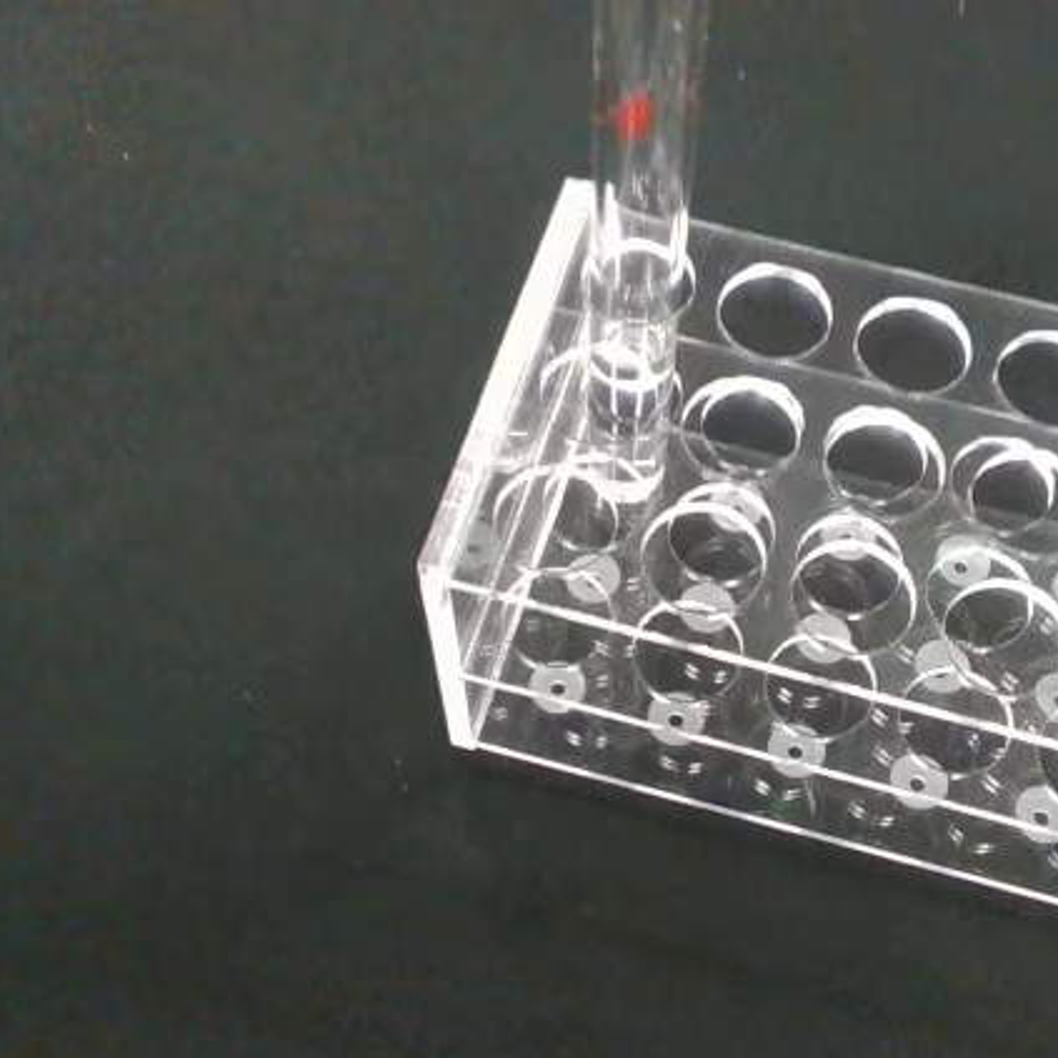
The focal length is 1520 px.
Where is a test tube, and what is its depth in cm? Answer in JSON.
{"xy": [659, 286], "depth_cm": 26.9}
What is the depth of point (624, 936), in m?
0.285
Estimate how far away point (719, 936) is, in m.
0.286
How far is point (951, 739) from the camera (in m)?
0.298
